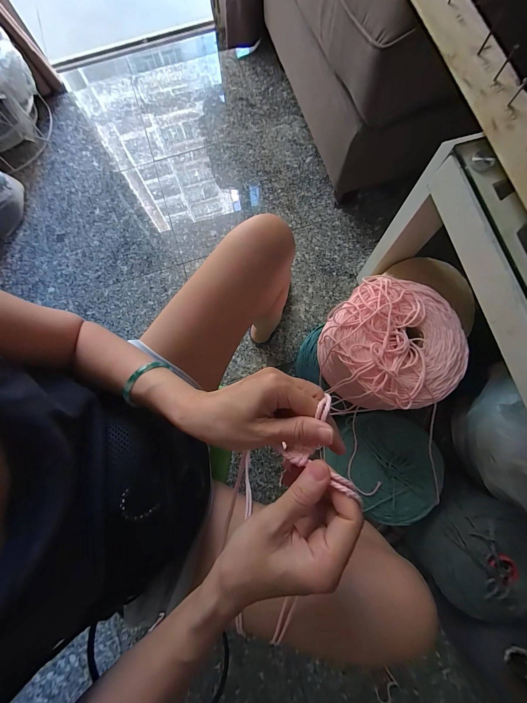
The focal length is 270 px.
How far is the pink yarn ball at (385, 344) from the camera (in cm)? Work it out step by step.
Edges: (317, 342), (467, 342)
Physical size: about 27.7 cm
Apparent size = 467 - 317 = 150 px
Depth = focal length * physical size / apparent size = 270 * 27.7 / 150 = 49.9 cm
